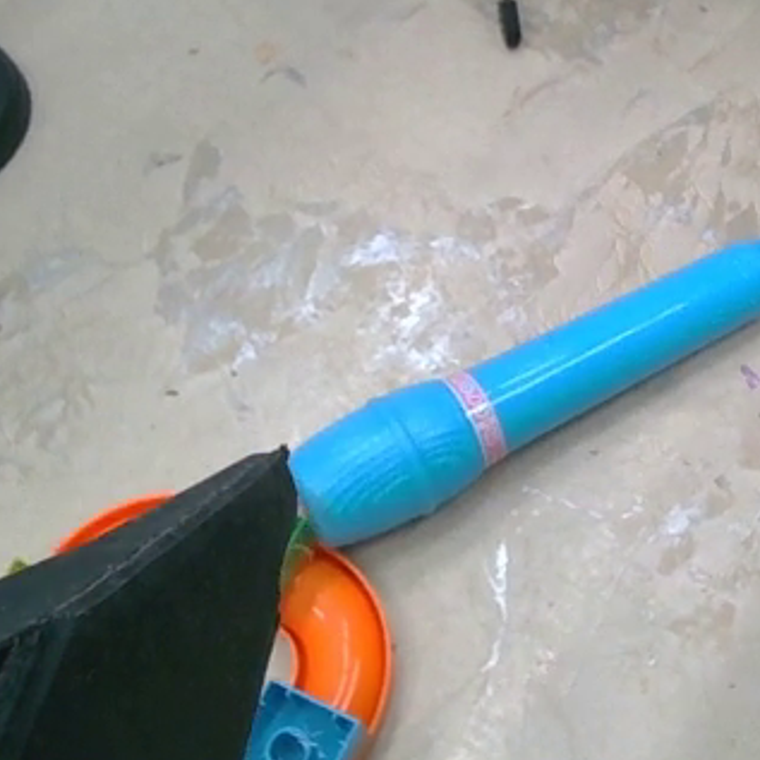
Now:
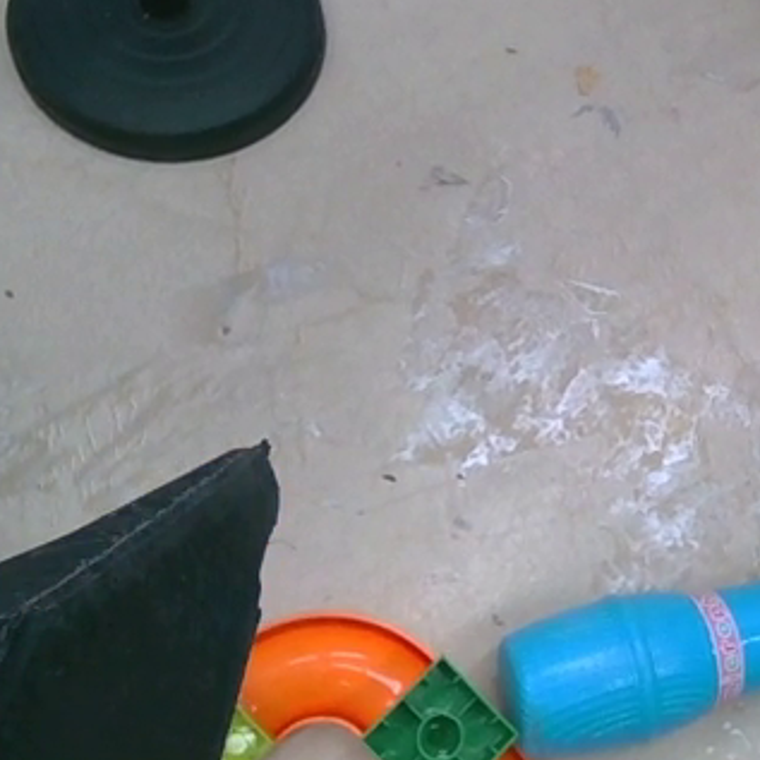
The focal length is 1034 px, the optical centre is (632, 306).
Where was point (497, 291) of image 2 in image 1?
[228, 227]
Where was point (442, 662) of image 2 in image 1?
hidden
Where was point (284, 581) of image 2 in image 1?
[94, 498]
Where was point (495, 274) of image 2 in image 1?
[223, 216]
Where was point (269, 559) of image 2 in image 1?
[80, 486]
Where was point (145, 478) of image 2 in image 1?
out of view
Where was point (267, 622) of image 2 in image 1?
[90, 533]
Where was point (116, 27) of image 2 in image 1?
out of view
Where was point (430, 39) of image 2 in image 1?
[120, 64]
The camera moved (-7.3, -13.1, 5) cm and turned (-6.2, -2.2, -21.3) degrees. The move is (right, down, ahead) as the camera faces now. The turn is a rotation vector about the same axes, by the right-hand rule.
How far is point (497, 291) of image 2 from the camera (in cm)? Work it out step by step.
In image 1: (228, 227)
Lens distortion: small
With the camera's turn undone = (228, 227) rotated by (6.2, 2.2, 21.3) degrees = (341, -19)
Shift in y = -19 - 291 = -310 px
Pixels from centre = -19 - 306 = -325 px
Depth = (focal length · move down - pixels from centre · move ahead) / shift = (1034 · (-13.1) - (-325) · 5) / (-310) = (-13545.4 - (-1625)) / (-310) = -11920.4 / (-310) = 38.5 cm
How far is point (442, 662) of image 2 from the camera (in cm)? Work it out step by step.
In image 1: hidden, so can't triangulate
Estimated depth ≈ 29.9 cm
